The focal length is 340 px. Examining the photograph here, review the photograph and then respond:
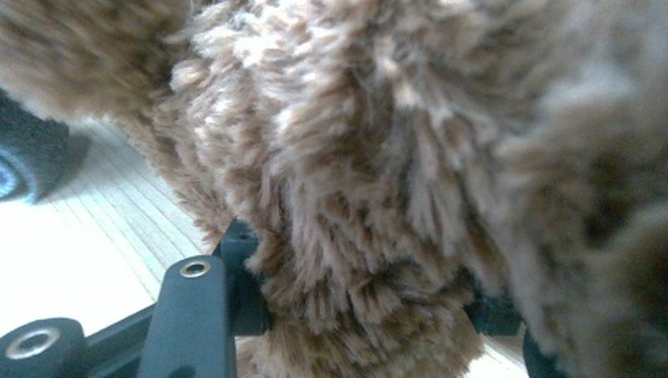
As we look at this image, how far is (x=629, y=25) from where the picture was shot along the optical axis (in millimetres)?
46

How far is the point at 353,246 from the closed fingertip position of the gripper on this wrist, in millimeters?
41

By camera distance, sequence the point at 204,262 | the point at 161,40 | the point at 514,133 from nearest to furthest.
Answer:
1. the point at 514,133
2. the point at 204,262
3. the point at 161,40

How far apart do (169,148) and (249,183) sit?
1.67 inches

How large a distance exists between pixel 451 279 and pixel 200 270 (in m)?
0.053

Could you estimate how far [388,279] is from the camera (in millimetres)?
73

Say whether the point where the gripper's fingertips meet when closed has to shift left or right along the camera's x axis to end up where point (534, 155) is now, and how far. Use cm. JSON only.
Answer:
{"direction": "right", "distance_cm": 2.3}

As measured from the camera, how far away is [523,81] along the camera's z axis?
54 millimetres

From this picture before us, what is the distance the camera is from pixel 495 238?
0.061m

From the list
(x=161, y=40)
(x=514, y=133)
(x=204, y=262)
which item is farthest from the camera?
(x=161, y=40)

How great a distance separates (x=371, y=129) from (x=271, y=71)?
0.087ft

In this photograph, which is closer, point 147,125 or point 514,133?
point 514,133

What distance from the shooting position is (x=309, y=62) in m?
0.070

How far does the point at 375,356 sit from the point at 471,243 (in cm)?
3.5

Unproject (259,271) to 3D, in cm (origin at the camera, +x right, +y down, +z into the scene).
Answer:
(-1.7, 1.9, 7.8)

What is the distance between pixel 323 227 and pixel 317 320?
22mm

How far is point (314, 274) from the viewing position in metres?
0.075

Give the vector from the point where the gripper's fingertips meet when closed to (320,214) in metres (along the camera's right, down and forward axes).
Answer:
(-0.011, -0.001, -0.041)

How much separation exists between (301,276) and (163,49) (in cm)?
7.6

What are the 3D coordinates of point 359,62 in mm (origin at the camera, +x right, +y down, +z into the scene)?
(5, -24, 65)

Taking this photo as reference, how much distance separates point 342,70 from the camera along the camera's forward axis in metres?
0.066

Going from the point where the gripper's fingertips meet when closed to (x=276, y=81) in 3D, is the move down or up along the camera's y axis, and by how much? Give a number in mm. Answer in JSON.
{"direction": "up", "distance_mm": 30}

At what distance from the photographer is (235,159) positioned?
8.1 centimetres

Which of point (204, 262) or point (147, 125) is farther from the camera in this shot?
point (147, 125)

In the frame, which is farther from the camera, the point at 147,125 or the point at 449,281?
the point at 147,125

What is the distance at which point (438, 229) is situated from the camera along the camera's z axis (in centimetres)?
6.4

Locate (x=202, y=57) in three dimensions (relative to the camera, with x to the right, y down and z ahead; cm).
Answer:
(-3.5, -3.5, 9.0)
